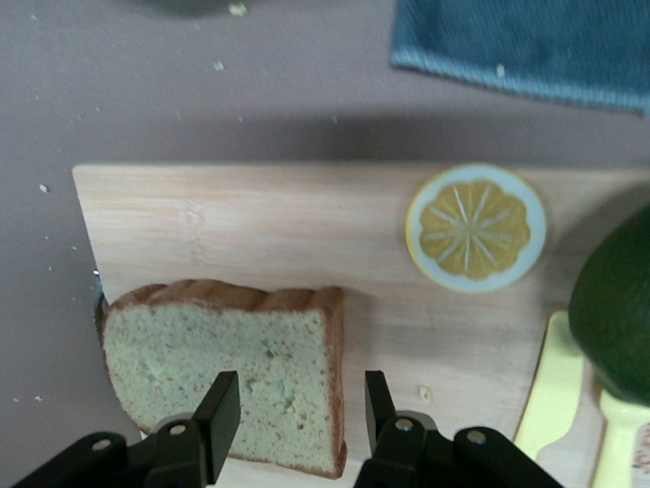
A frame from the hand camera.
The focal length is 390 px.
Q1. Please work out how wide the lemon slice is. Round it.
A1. Approximately 6 centimetres

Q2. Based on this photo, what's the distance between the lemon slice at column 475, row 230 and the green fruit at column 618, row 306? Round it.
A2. Approximately 6 centimetres

